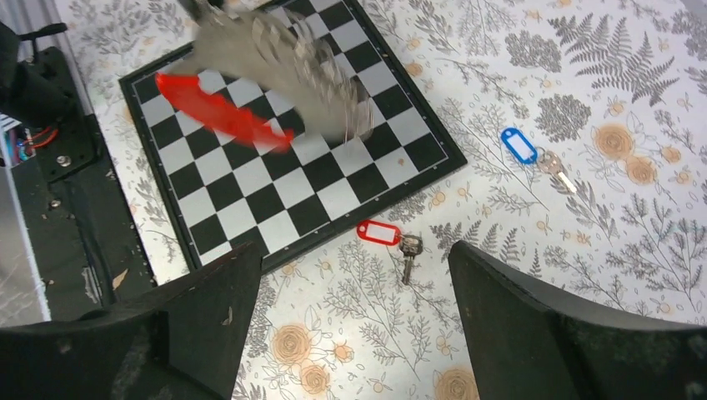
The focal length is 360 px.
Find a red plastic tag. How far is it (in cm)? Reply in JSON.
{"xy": [376, 232], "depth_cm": 39.2}
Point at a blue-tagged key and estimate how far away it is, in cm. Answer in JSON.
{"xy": [523, 150], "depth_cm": 39.9}
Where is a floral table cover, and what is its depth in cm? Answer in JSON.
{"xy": [580, 71], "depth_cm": 41.9}
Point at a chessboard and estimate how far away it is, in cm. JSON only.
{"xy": [246, 193], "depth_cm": 39.9}
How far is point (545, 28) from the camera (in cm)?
43.8
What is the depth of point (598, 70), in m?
0.42
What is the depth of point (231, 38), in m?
0.16
